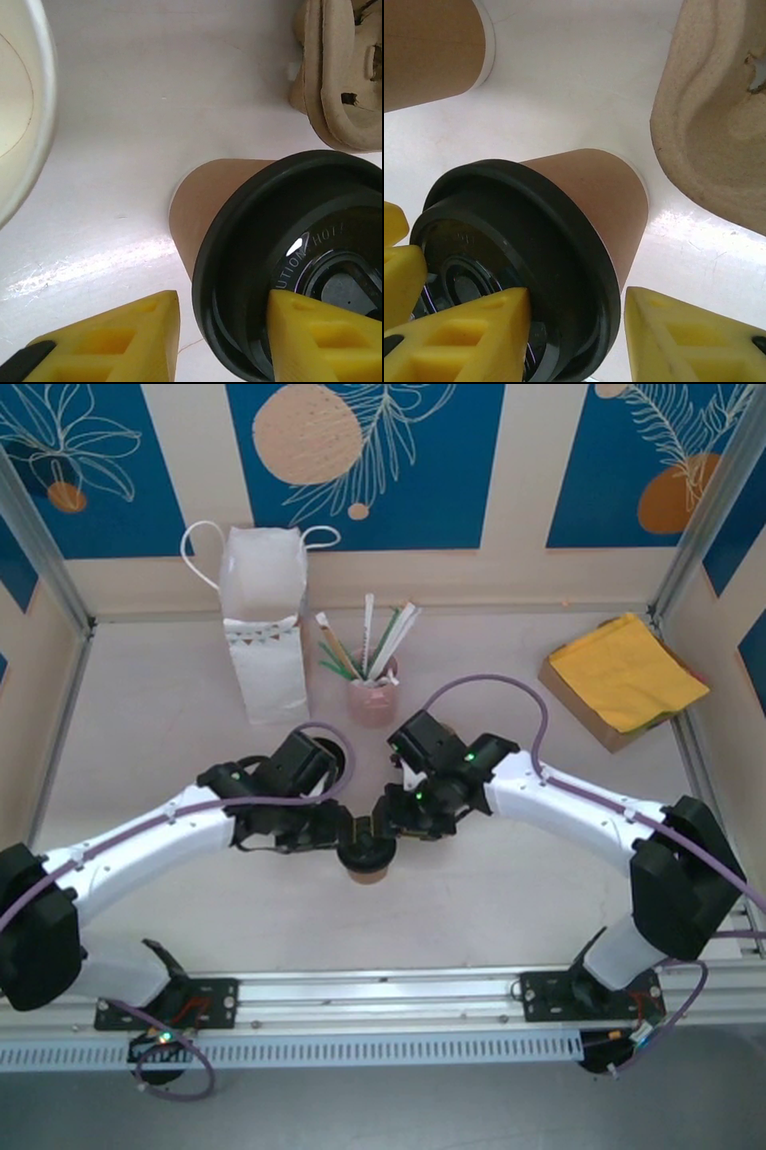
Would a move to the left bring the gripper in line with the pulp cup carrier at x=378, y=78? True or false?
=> False
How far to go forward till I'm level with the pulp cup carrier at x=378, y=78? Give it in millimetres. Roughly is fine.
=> 146mm
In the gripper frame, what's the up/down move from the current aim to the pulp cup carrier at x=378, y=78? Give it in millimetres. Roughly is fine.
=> Up: 49mm
